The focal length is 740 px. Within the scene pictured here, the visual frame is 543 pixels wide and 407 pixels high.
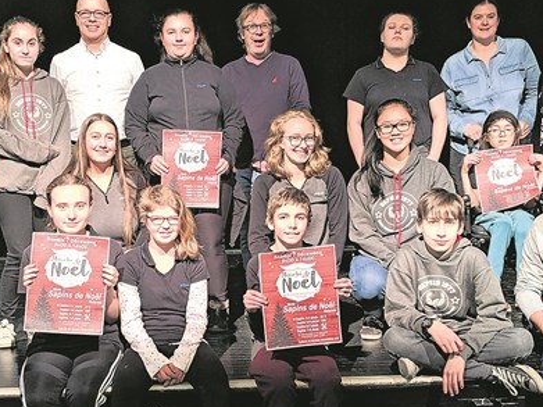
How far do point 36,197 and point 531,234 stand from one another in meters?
2.30

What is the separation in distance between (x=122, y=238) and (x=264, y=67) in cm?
135

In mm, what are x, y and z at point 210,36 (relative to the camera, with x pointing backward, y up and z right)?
(-6001, 1360, -499)

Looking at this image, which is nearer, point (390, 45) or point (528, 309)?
point (528, 309)

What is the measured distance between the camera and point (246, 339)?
3.74 m

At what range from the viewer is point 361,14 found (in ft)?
20.4

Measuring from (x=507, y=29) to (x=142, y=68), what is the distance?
3.57 meters

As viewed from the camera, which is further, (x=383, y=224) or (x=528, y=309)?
(x=383, y=224)

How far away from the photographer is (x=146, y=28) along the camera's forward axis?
19.4ft

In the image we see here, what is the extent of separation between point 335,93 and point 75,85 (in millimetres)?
2912

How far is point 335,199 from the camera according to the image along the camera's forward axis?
364 cm

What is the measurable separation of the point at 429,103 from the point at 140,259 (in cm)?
200

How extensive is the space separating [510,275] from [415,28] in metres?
1.91

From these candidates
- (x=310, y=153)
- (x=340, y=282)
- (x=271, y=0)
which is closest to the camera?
(x=340, y=282)

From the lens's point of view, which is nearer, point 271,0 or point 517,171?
point 517,171

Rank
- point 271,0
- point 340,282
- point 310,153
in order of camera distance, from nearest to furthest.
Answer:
point 340,282
point 310,153
point 271,0

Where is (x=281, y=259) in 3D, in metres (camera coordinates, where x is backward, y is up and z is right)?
(-3.00, -0.22, 0.04)

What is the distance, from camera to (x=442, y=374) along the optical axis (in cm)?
306

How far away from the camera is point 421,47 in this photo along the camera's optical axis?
635 centimetres

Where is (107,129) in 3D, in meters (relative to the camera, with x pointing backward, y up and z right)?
(-3.43, 0.34, -0.77)

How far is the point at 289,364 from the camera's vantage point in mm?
3052

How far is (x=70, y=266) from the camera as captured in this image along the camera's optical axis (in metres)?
2.96

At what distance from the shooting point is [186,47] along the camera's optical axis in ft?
12.6
